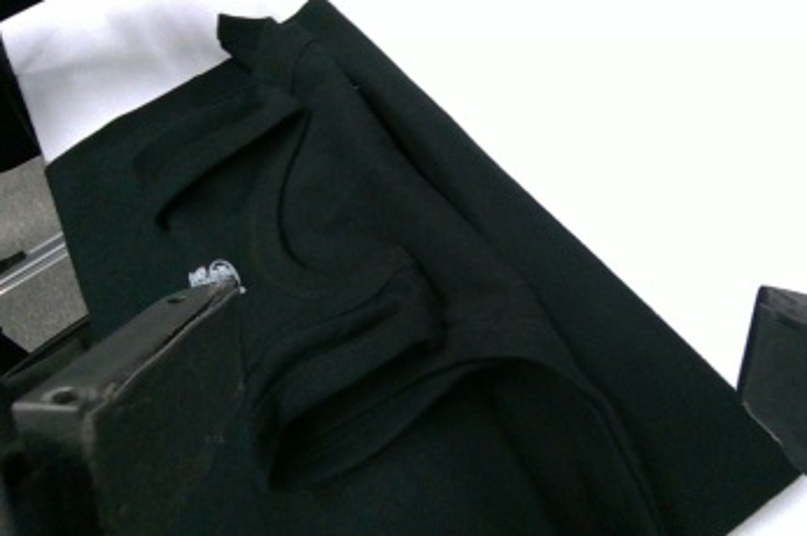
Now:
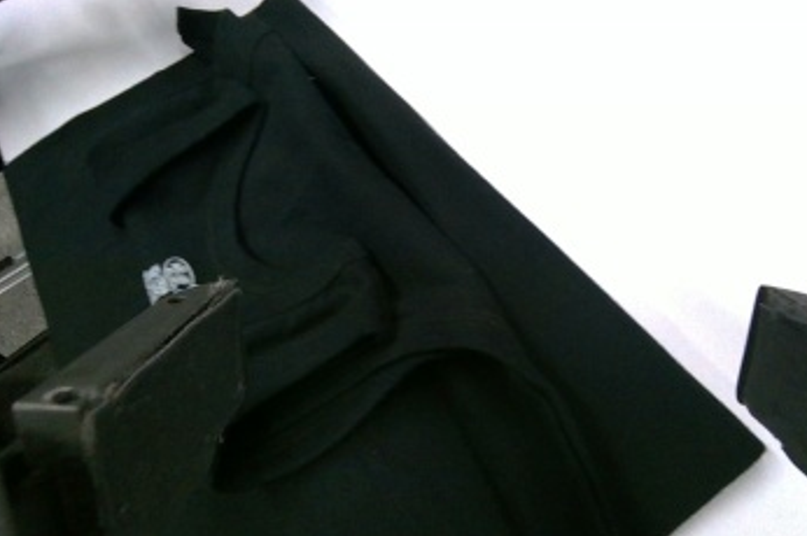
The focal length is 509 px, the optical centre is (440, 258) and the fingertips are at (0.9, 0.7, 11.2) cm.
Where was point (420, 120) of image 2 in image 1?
[464, 132]
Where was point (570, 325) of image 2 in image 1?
[611, 333]
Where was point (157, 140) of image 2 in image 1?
[204, 145]
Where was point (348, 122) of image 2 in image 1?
[392, 132]
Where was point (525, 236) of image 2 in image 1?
[569, 248]
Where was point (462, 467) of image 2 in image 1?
[510, 472]
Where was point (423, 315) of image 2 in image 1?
[474, 324]
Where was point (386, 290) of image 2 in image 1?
[435, 298]
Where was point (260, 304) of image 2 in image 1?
[309, 309]
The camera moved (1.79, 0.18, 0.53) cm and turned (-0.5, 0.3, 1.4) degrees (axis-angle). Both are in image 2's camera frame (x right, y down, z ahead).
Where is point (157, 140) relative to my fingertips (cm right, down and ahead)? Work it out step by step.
Match in image 1: (204, 145)
Lens distortion: small
Corrected for the turn = (204, 145) rotated by (0.5, -0.3, -1.4) degrees = (198, 146)
Shift in x = 198 - 157 = 41 px
Pixels from centre = 198 - 440 = -242 px
Depth = (focal length · move right - pixels from centre · move ahead) / shift = (509 · 1.79 - (-242) · 0.53) / 41 = (911.11 - (-128.26)) / 41 = 1039.37 / 41 = 25.4 cm
Right of the camera = (x - centre x) · depth / focal length = (157 - 440) · 25.4 / 509 = -14.1 cm
Down from the camera = (y - centre y) · depth / focal length = (140 - 258) · 25.4 / 509 = -5.9 cm
Offset = (right, down, depth) - fingertips = (-14.1, -5.9, 25.4) - (0.9, 0.7, 11.2) = (-15.0, -6.6, 14.2) cm
Is that point where the fingertips would close? no
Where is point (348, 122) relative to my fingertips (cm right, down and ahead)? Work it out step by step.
Match in image 1: (392, 132)
Lens distortion: small
Corrected for the turn = (392, 132) rotated by (0.5, -0.3, -1.4) degrees = (386, 128)
Shift in x = 386 - 348 = 38 px
Pixels from centre = 386 - 440 = -54 px
Depth = (focal length · move right - pixels from centre · move ahead) / shift = (509 · 1.79 - (-54) · 0.53) / 38 = (911.11 - (-28.62)) / 38 = 939.73 / 38 = 24.7 cm
Right of the camera = (x - centre x) · depth / focal length = (348 - 440) · 24.7 / 509 = -4.5 cm
Down from the camera = (y - centre y) · depth / focal length = (122 - 258) · 24.7 / 509 = -6.6 cm
Offset = (right, down, depth) - fingertips = (-4.5, -6.6, 24.7) - (0.9, 0.7, 11.2) = (-5.4, -7.3, 13.5) cm
Is that point where the fingertips would close? no
